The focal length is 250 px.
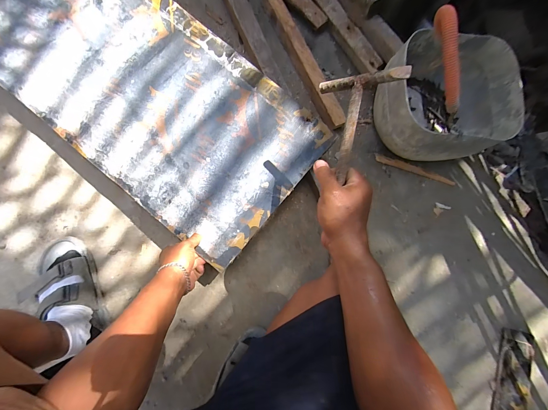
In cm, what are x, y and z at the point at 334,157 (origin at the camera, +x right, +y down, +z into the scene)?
(16.8, -13.1, 69.0)

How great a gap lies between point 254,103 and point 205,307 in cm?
50.1

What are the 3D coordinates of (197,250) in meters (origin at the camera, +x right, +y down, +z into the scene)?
(-0.157, 0.093, 0.512)

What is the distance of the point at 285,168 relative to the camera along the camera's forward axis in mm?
546

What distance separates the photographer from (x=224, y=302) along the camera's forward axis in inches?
24.43

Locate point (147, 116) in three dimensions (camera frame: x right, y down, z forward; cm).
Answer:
(-28.1, -19.6, 55.2)

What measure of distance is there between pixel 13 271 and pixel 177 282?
48.1 cm

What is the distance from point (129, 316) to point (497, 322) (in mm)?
931

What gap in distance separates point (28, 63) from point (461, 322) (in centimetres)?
125.1

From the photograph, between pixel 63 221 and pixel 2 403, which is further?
pixel 63 221

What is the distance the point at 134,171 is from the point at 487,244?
97.2 cm

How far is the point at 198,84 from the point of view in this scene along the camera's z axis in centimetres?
56.5

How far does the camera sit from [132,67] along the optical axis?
562 mm

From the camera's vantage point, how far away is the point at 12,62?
547mm

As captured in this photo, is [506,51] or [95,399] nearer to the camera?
[95,399]

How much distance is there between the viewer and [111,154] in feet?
1.758

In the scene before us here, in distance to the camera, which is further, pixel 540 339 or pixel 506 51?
pixel 540 339

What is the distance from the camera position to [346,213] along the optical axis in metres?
0.299

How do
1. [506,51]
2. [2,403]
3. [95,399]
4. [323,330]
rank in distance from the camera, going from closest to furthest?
[2,403], [95,399], [323,330], [506,51]

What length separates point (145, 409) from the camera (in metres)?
0.558

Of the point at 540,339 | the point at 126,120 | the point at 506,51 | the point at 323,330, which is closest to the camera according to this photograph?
the point at 323,330

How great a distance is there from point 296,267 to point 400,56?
56.9 centimetres

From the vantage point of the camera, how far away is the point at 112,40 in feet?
1.857
